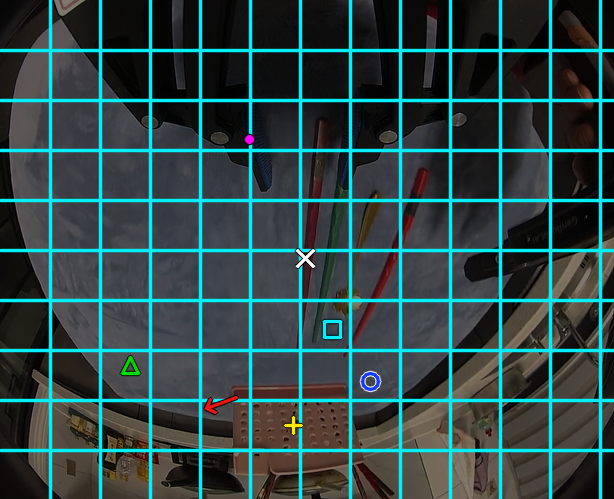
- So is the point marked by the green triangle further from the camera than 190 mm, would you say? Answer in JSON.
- {"value": true}
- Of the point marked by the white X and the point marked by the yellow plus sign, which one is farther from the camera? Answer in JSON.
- {"value": "point marked by the yellow plus sign"}
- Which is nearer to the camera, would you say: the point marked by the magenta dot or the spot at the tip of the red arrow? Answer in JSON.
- {"value": "point marked by the magenta dot"}
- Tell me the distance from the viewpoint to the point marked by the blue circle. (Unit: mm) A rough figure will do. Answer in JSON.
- {"value_mm": 361}
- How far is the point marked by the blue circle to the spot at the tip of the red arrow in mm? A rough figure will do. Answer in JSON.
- {"value_mm": 329}
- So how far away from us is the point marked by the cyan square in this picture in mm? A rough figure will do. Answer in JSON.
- {"value_mm": 250}
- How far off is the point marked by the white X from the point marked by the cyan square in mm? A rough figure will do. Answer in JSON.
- {"value_mm": 107}
